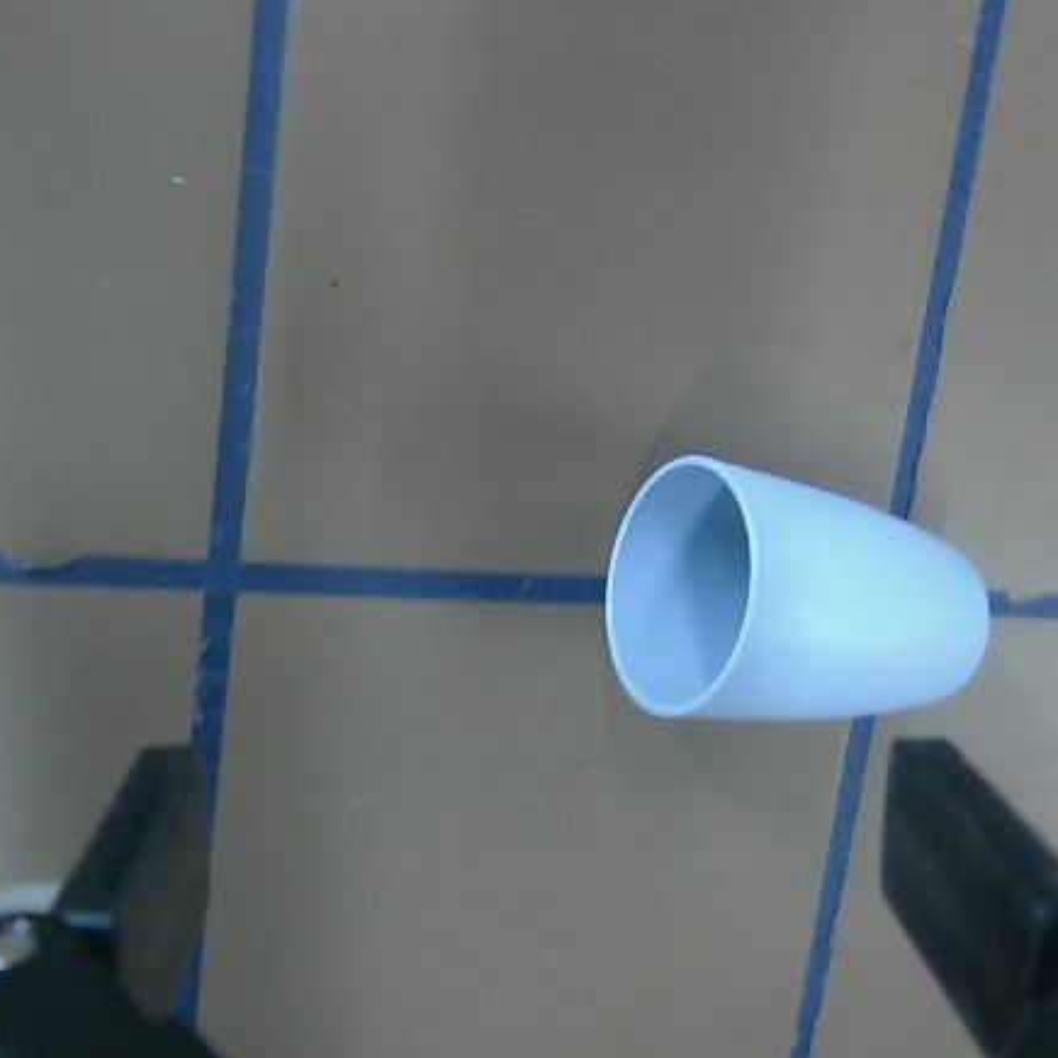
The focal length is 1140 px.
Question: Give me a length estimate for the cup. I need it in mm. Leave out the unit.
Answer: 120

